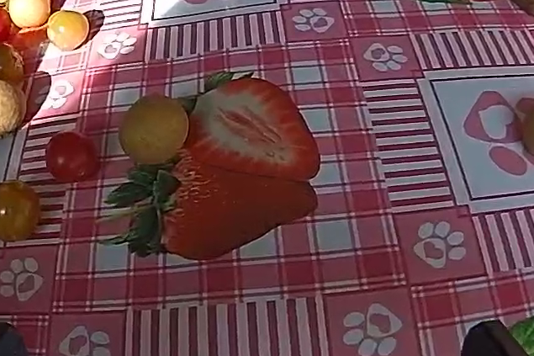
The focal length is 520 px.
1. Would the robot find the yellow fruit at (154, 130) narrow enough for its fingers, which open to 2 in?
yes
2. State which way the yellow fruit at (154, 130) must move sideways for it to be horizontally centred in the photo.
right
